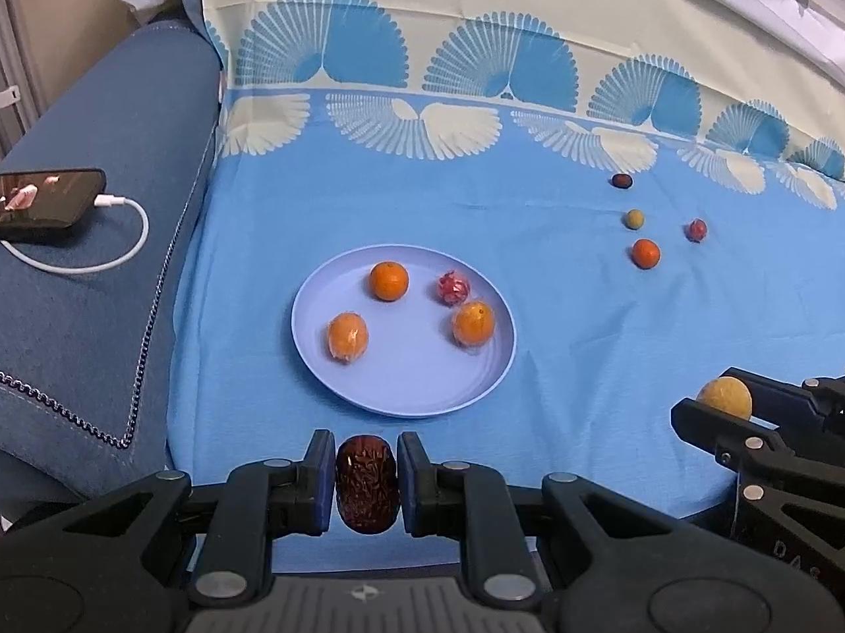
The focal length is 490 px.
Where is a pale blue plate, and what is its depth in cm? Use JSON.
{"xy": [416, 385], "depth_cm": 41.1}
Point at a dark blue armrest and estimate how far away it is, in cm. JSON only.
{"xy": [54, 345], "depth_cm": 26.0}
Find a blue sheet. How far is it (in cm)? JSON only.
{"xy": [548, 200], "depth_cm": 60.5}
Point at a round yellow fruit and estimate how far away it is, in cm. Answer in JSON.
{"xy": [726, 399], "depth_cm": 16.1}
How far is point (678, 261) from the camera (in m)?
0.54
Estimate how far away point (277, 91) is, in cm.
68.1
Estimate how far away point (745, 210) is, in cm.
64.0
